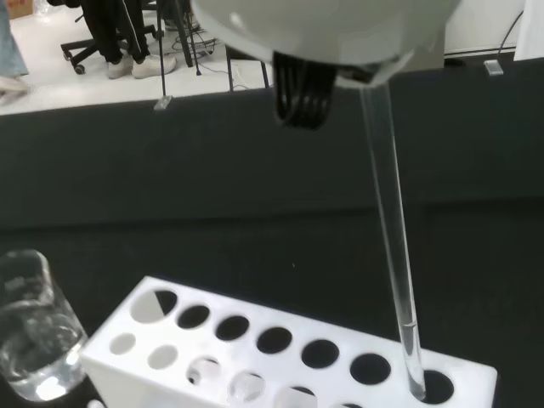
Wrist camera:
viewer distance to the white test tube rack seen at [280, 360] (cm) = 28.8
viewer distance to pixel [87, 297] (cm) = 48.8
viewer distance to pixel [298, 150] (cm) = 64.4
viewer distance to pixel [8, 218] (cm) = 62.2
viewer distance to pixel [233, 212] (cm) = 55.9
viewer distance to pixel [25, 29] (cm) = 445.5
